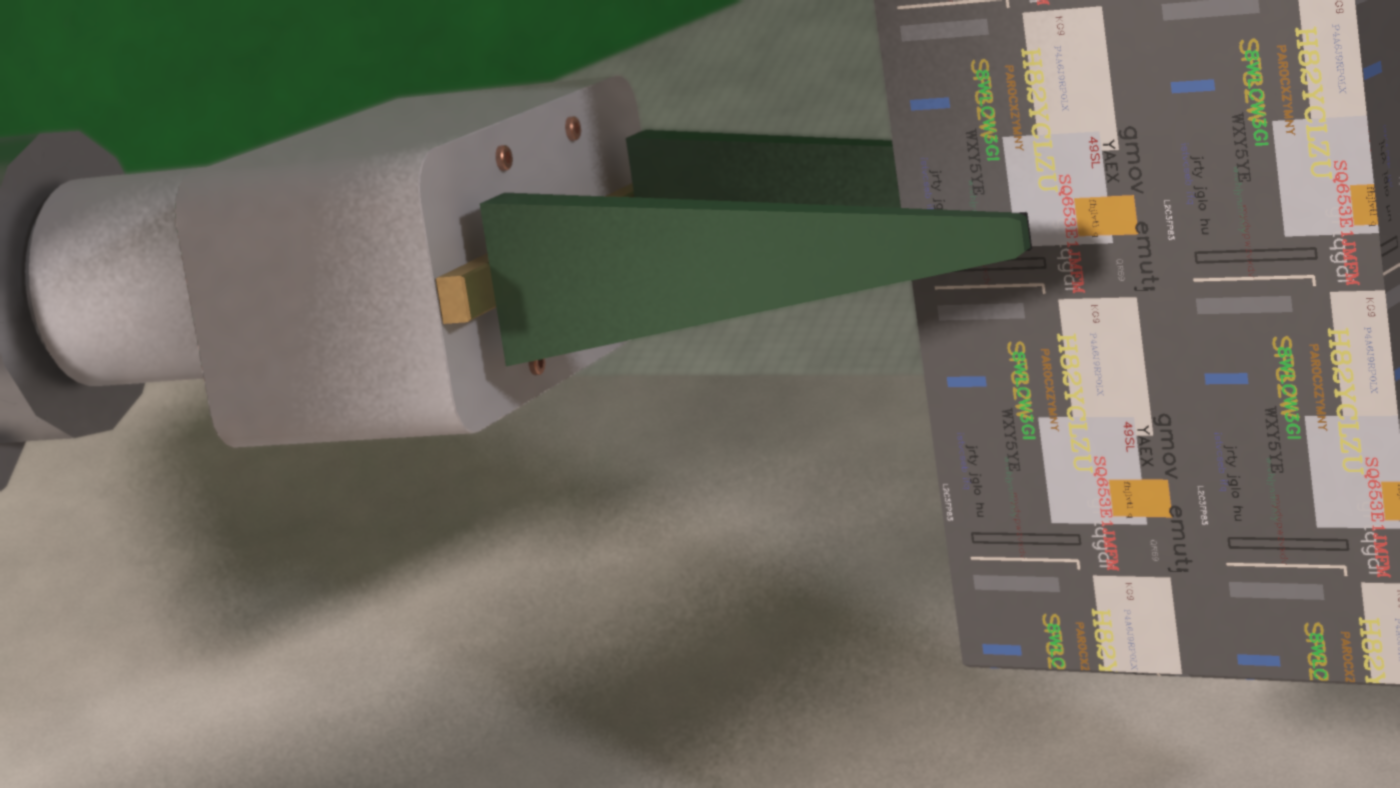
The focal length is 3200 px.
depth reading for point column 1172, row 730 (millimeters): 679
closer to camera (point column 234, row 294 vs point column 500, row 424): point column 234, row 294
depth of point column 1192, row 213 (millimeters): 568
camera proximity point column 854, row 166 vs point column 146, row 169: point column 854, row 166
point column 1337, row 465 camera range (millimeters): 565
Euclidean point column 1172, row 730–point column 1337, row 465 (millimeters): 129
